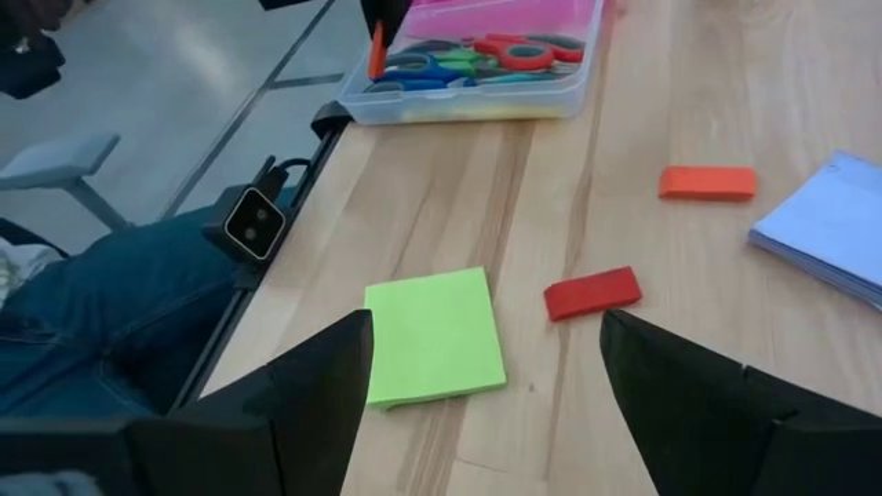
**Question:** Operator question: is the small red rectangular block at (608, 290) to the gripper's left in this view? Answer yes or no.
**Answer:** no

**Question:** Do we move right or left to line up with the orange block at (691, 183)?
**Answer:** right

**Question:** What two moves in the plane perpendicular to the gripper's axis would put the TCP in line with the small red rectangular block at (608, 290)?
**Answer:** 8.0cm to the right, 4.9cm down

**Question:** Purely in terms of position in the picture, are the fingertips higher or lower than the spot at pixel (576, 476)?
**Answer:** higher

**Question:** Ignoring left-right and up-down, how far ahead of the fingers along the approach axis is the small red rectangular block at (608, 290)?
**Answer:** 12.5cm

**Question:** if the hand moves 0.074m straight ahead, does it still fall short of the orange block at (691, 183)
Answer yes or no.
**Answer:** yes

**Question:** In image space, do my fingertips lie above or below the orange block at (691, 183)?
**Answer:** below

